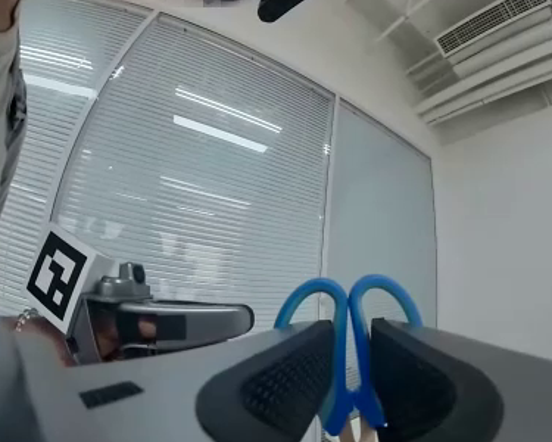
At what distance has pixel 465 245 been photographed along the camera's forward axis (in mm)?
1388

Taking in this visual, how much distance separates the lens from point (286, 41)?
1.158 meters

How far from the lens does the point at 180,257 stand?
0.866 meters

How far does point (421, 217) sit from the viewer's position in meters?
1.443

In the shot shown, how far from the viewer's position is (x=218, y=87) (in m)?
0.989

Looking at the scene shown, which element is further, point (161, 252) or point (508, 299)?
point (508, 299)

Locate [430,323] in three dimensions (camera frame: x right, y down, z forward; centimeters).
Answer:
(112.2, 81.8, 133.5)

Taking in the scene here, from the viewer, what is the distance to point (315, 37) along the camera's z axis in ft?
4.124

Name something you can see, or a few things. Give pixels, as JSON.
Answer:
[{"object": "scissors", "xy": [346, 332]}]

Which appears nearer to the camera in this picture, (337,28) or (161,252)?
(161,252)

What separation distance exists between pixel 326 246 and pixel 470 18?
1.816 meters

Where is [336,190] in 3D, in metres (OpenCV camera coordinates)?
(0.316, -0.163, 1.151)

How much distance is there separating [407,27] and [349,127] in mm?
1475

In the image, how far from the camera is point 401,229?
131.7 cm

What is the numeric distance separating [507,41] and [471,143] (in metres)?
0.987

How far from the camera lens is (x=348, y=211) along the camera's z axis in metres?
1.160

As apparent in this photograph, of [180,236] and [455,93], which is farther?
[455,93]

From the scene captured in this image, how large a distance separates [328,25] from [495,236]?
2.126 m
